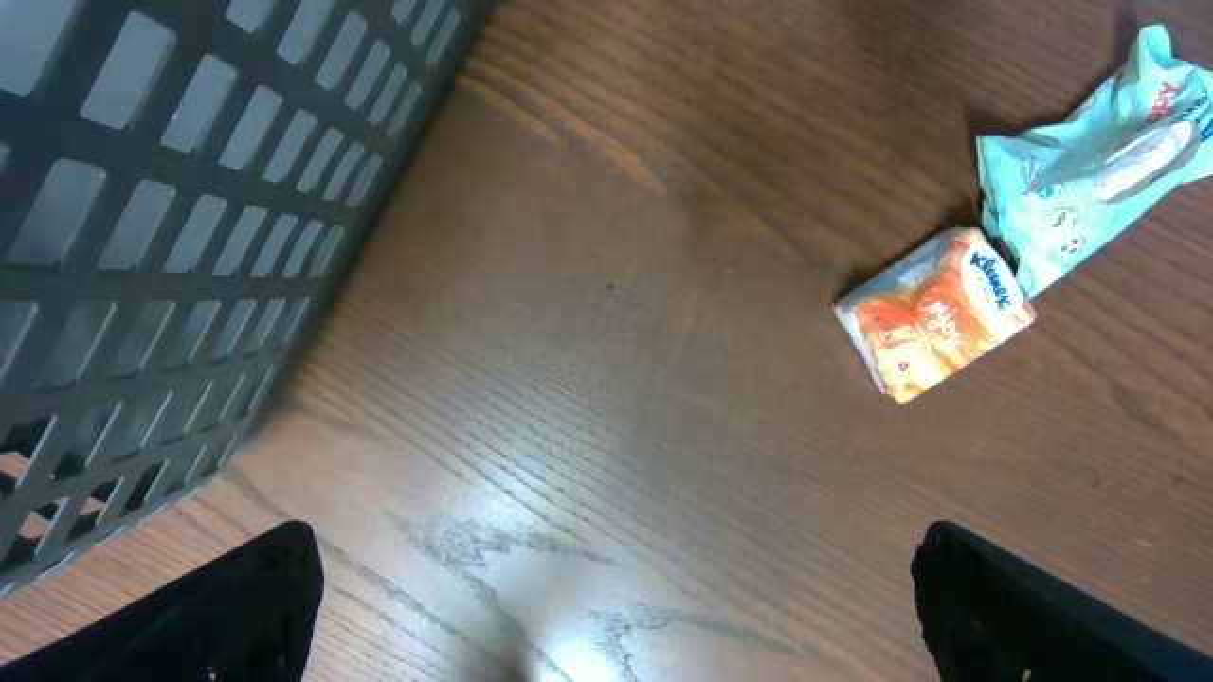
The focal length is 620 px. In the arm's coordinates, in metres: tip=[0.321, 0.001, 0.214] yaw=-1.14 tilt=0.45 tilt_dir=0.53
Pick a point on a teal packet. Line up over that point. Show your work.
Teal packet: at (1075, 177)
Where the gripper would land: (628, 405)
Offset right in the picture ≈ 0.195 m
Offset up in the picture ≈ 0.108 m
Picture right, in the arm's axes = (cos(yaw), sin(yaw)) = (cos(-1.14), sin(-1.14)) = (0.418, -0.909)
Picture up, in the arm's axes = (-sin(yaw), cos(yaw)) = (0.909, 0.418)
Move = offset right * picture right + offset up * picture up = 0.195 * (0.418, -0.909) + 0.108 * (0.909, 0.418) = (0.180, -0.132) m
New position = tip + move = (0.321, 0.001) + (0.180, -0.132) = (0.501, -0.131) m
Distance to move = sqrt(0.180^2 + (-0.132)^2) = 0.223 m
Lined up before moving (within 0.02 m)? 0.223 >= 0.02, so no
